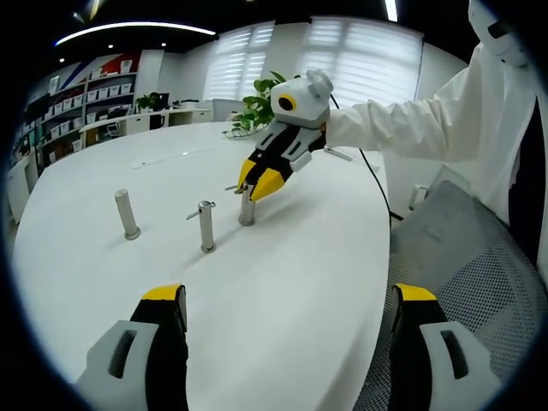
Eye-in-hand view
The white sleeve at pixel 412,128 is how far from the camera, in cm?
23.5 cm.

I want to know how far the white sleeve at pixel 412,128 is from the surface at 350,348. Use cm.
33.0 cm.

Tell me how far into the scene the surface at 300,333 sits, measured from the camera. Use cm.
13.9 cm.

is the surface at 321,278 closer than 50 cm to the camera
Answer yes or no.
Yes.

